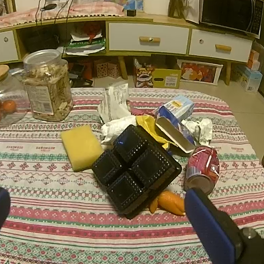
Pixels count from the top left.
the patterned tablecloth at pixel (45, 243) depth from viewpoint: 24.3 centimeters
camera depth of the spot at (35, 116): 44.8 centimeters
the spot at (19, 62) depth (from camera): 109.3 centimeters
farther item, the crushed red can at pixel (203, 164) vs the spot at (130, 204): The crushed red can at pixel (203, 164)
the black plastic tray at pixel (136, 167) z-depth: 29.1 centimeters
